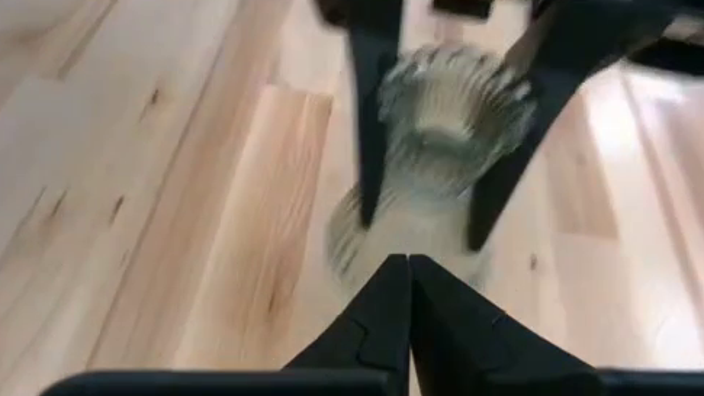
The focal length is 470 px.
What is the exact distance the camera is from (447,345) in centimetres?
7.2

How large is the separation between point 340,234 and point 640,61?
121mm

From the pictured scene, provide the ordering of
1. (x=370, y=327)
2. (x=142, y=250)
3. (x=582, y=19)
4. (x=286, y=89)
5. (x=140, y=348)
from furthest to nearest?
1. (x=286, y=89)
2. (x=142, y=250)
3. (x=140, y=348)
4. (x=582, y=19)
5. (x=370, y=327)

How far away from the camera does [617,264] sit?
25.7 cm

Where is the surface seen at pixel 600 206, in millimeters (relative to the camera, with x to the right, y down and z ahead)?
(151, 5, 280)

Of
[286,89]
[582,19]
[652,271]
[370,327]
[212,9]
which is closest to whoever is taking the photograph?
[370,327]

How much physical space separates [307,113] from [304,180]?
0.052m

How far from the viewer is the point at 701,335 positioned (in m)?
0.237

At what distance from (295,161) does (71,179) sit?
0.375 feet

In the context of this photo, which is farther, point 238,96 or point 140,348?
point 238,96

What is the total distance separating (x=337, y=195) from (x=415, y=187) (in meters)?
0.115

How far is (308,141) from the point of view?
27.9 centimetres

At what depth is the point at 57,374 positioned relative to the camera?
19.1 cm

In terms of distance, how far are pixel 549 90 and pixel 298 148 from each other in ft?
0.529

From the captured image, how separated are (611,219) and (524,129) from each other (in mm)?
191

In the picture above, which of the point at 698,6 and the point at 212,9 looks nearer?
the point at 698,6

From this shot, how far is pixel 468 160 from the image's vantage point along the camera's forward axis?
13.3 cm

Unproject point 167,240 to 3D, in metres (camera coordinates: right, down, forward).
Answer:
(-0.089, 0.020, 0.230)

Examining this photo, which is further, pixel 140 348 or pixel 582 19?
pixel 140 348

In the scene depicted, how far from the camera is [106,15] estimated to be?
1.041 ft

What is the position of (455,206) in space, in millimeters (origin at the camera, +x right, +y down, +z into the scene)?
(33, 3, 147)

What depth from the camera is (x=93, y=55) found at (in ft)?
0.966

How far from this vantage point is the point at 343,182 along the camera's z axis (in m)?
0.265
